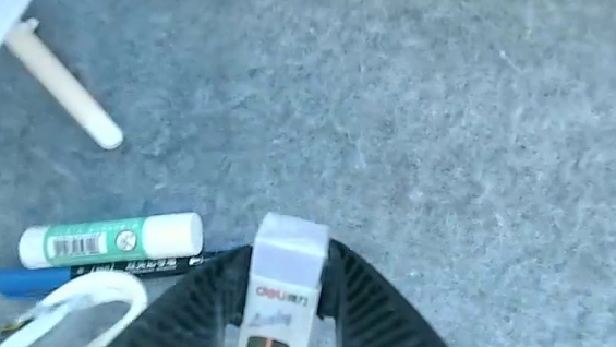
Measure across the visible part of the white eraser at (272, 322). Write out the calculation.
Real size ≈ 1.7 cm
Edges: (242, 317), (311, 330)
Apparent size = √((311 - 242)² + (330 - 317)²) = 70 px
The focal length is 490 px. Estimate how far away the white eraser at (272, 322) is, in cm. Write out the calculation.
Depth = focal length × real size / apparent size = 490 × 1.7 / 70 = 11.9 cm
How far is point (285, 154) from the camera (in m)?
0.227
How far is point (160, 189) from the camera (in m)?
0.234
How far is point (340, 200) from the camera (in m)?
0.228
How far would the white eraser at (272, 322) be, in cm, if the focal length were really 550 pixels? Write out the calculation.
Depth = focal length × real size / apparent size = 550 × 1.7 / 70 = 13.4 cm
